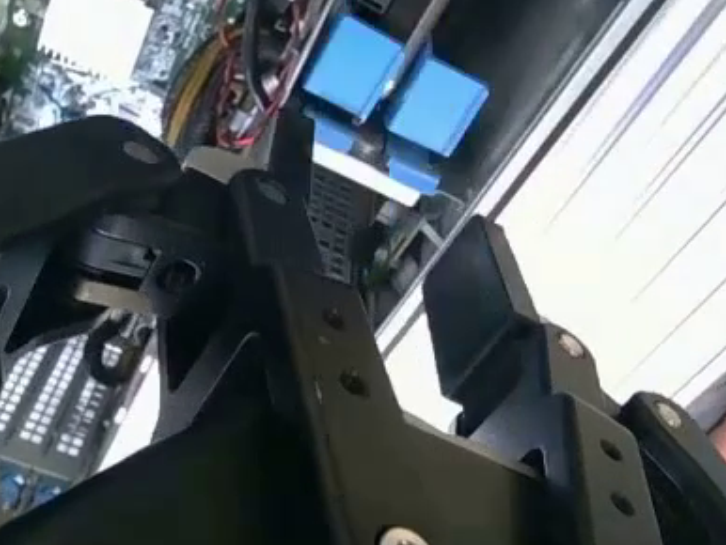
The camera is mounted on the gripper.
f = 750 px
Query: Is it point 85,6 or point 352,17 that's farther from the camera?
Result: Of point 85,6 and point 352,17, the camera is farther from point 85,6.
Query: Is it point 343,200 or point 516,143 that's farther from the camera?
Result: Of point 343,200 and point 516,143, the camera is farther from point 343,200.
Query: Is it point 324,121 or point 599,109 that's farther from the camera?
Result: Of point 324,121 and point 599,109, the camera is farther from point 599,109.
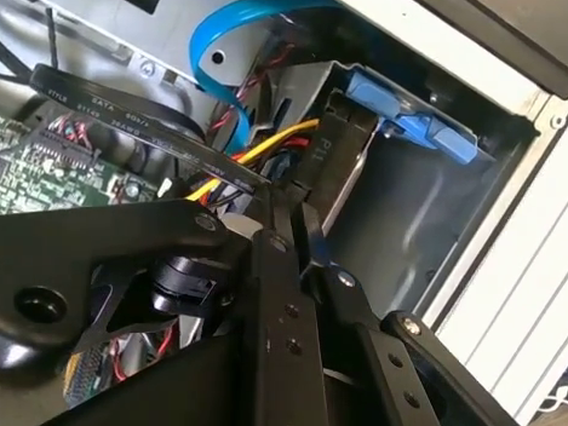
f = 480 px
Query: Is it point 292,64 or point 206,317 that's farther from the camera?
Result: Of point 292,64 and point 206,317, the camera is farther from point 292,64.
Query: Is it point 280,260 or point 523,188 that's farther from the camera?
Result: Of point 280,260 and point 523,188, the camera is farther from point 523,188.
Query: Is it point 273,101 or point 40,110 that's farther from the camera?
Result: Of point 273,101 and point 40,110, the camera is farther from point 40,110.
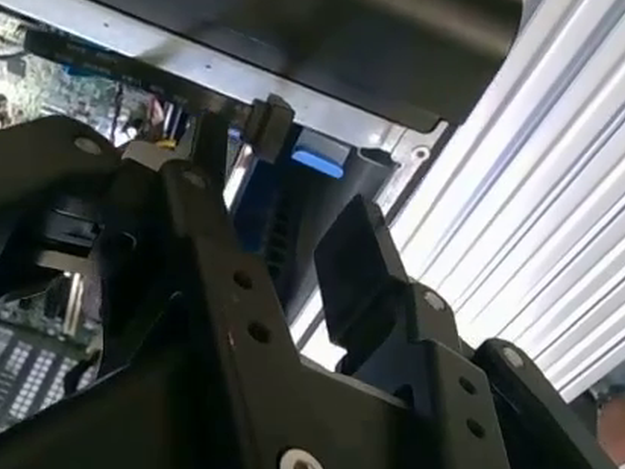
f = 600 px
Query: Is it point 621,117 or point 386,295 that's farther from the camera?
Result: Of point 621,117 and point 386,295, the camera is farther from point 621,117.
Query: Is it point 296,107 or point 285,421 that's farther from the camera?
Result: Of point 296,107 and point 285,421, the camera is farther from point 296,107.
